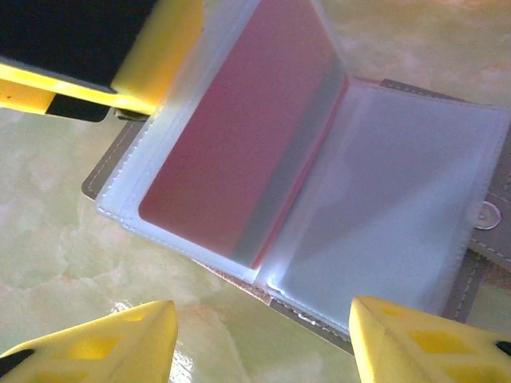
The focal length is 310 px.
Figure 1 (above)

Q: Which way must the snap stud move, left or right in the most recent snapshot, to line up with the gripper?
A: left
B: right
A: A
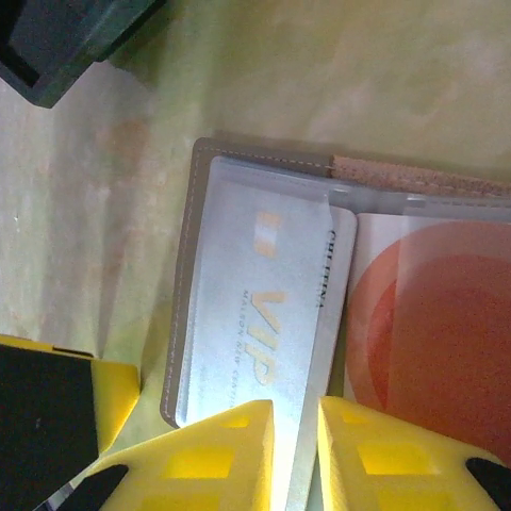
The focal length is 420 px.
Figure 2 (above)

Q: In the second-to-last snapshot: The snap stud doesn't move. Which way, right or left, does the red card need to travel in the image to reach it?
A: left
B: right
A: B
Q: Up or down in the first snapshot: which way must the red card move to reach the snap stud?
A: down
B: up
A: A
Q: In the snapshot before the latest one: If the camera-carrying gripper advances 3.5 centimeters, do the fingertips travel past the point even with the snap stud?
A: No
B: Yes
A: B
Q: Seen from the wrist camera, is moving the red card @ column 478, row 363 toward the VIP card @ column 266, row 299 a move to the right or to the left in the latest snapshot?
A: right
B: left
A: B
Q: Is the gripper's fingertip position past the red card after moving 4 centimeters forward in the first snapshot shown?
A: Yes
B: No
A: A
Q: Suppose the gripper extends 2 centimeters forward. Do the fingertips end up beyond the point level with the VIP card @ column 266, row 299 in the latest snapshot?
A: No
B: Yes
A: A
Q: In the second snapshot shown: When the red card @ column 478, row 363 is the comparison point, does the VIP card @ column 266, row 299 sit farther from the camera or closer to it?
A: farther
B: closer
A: A
